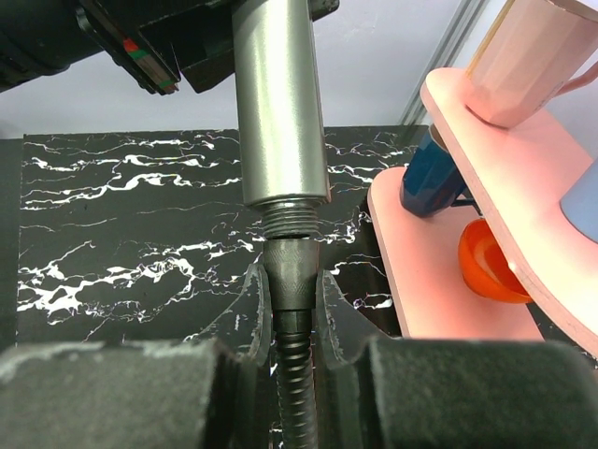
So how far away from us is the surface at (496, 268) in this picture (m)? 0.443 m
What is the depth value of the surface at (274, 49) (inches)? 5.1 in
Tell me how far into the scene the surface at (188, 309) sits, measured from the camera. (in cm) 36.9 cm
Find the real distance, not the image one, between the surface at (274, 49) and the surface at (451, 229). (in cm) 44.9 cm
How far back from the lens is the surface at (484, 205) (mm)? 298 mm
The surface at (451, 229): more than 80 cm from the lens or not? no
